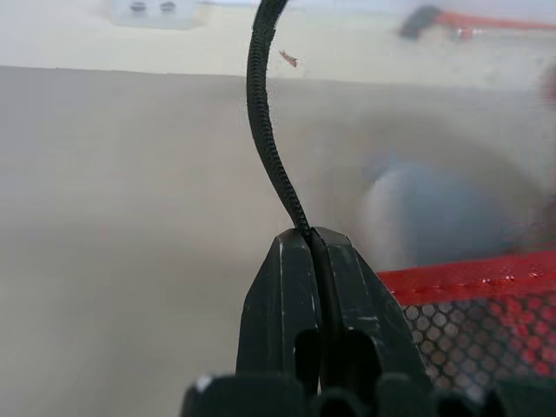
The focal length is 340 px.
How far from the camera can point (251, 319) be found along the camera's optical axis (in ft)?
0.207

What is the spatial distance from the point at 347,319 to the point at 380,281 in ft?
0.041

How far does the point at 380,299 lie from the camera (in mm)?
65

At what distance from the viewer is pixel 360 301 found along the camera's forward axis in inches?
2.50

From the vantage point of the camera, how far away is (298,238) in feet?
0.272

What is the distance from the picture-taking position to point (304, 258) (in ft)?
0.239

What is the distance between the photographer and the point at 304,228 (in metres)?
0.089

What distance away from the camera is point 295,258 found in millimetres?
73

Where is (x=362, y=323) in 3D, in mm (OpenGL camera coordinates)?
(15, -20, -60)

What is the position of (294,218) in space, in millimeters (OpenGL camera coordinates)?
(5, -2, -94)

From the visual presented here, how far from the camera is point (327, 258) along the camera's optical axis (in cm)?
7.3

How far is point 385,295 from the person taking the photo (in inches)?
2.58

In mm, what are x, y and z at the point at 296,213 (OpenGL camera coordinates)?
(5, -1, -93)

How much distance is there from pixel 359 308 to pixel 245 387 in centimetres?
2.4
